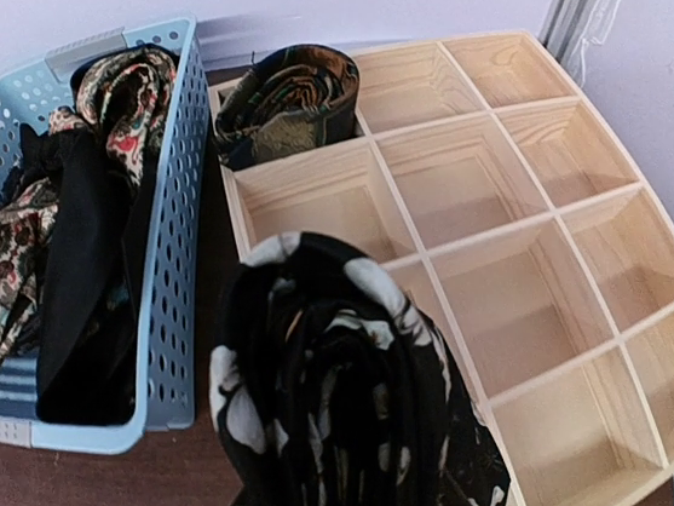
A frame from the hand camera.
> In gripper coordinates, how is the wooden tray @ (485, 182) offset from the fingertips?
right 10.1 centimetres, up 2.1 centimetres, forward 21.9 centimetres
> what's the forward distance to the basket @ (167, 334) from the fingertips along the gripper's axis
9.9 centimetres
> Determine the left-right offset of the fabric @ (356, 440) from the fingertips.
right 0.1 centimetres
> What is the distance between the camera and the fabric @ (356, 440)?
8.4 centimetres
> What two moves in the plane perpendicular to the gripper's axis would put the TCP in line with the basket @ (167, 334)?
left 9.2 centimetres, down 2.8 centimetres
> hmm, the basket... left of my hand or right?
left
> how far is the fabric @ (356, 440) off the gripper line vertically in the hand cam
up 1.6 centimetres
